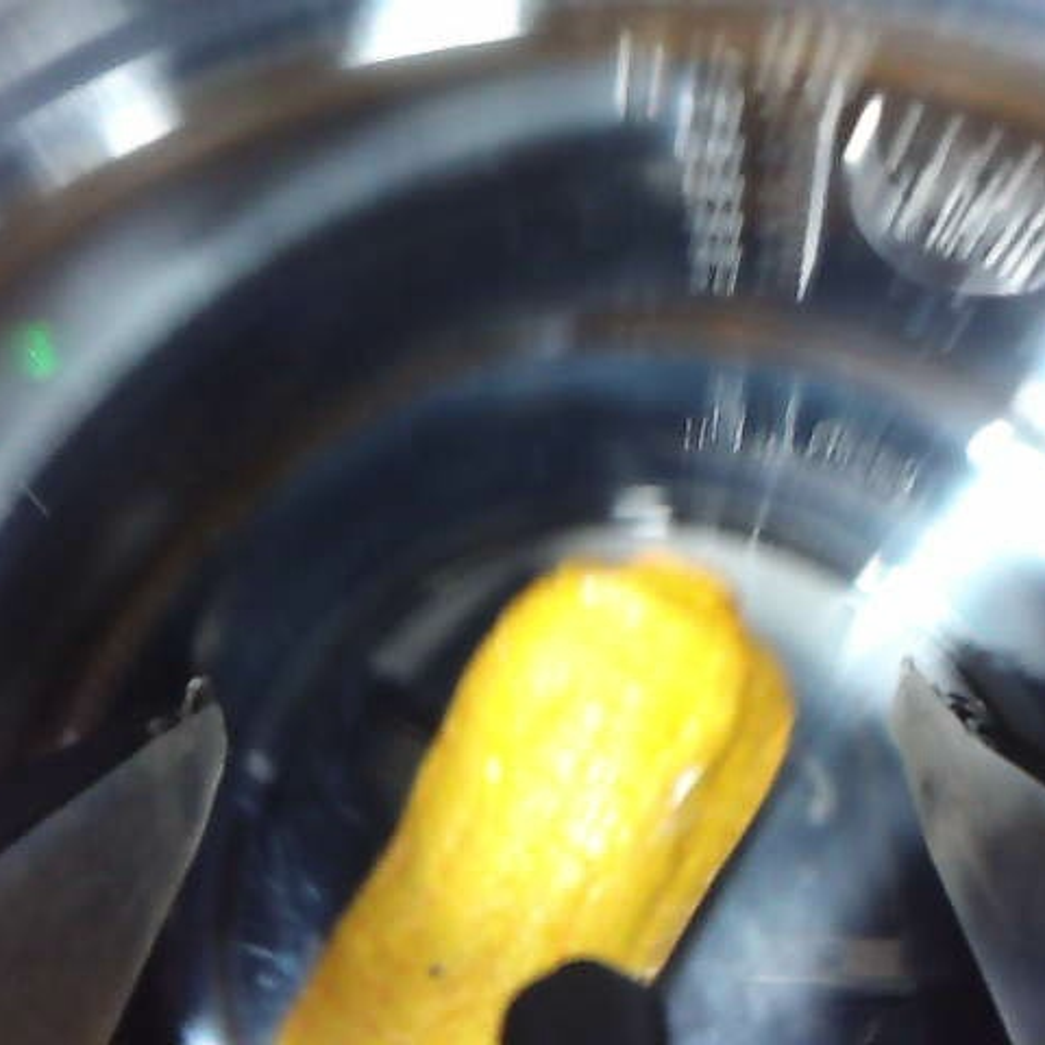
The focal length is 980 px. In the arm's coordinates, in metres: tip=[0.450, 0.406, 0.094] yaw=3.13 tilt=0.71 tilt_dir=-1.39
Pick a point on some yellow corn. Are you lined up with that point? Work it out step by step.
Yellow corn: at (593, 782)
Spot straight below the gripper: (567, 709)
Offset right in the image ≈ 0.006 m
Offset up in the image ≈ -0.011 m
Image right, in the arm's axes = (cos(yaw), sin(yaw)) = (cos(3.13), sin(3.13)) = (-1.000, 0.012)
Image up, in the arm's axes = (-sin(yaw), cos(yaw)) = (-0.012, -1.000)
Move = offset right × image right + offset up × image up = 0.006 × (-1.000, 0.012) + (-0.011) × (-0.012, -1.000) = (-0.006, 0.011) m
New position = tip + move = (0.450, 0.406) + (-0.006, 0.011) = (0.444, 0.417) m
Length of the move = √((-0.006)² + 0.011²) = 0.013 m
Lined up (within 0.02 m)? 0.013 < 0.02, so yes
